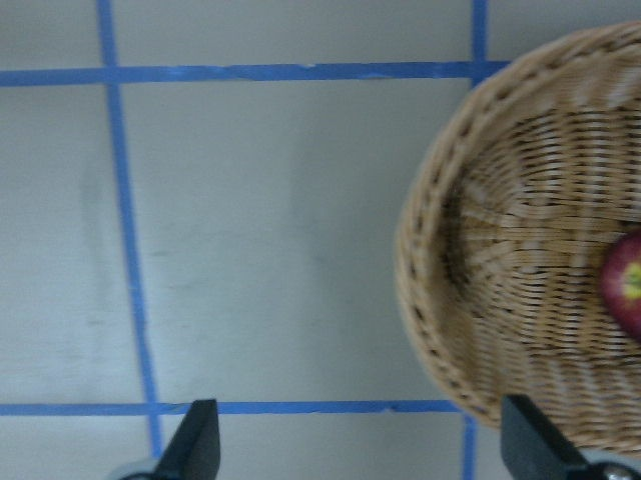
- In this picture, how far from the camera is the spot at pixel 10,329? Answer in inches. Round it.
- Around 13 inches.
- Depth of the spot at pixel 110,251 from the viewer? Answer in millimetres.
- 321 millimetres, roughly.
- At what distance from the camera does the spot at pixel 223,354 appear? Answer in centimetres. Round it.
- 34 centimetres or so.
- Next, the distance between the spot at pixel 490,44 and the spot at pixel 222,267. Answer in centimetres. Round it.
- Roughly 23 centimetres in a straight line.
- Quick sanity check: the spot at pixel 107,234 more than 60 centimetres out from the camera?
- no
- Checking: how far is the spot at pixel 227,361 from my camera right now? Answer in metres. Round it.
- The spot at pixel 227,361 sits about 0.34 metres away.
